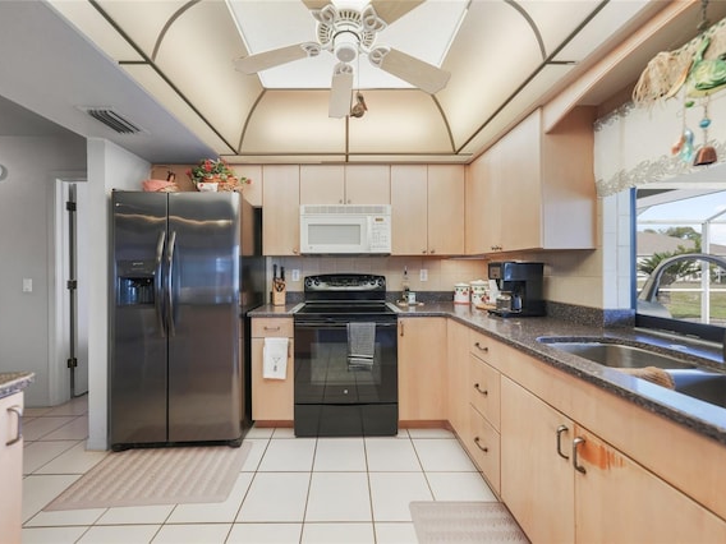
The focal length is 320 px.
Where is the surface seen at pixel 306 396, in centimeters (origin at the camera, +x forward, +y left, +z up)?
(235, 44, -93)

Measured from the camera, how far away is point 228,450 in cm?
217

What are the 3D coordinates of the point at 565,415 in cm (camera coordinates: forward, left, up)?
(118, -73, -52)

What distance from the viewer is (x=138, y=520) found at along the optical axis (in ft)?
5.03

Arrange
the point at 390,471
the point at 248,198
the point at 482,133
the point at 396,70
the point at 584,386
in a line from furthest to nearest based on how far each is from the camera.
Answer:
the point at 248,198
the point at 482,133
the point at 390,471
the point at 396,70
the point at 584,386

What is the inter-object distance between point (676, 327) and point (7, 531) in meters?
2.83

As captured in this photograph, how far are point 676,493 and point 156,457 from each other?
260cm

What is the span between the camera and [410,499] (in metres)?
1.72

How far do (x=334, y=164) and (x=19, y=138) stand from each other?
2899 millimetres

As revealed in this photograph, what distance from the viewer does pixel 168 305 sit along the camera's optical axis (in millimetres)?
2095

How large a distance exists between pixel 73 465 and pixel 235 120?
2.59 metres

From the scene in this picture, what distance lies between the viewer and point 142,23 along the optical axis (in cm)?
142

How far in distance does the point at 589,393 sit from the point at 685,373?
47 cm

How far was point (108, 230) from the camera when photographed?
2167mm

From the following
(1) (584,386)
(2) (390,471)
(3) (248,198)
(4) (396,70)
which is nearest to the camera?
(1) (584,386)

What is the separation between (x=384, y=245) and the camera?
8.78 ft

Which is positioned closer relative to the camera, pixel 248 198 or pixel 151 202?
pixel 151 202

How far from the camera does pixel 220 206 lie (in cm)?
218

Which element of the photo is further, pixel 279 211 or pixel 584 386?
pixel 279 211

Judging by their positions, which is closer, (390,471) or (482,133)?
(390,471)

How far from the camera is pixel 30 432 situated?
7.63 ft

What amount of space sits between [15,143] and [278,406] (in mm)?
3378

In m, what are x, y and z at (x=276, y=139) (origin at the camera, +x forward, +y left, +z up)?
(2.54, 0.71, 1.07)
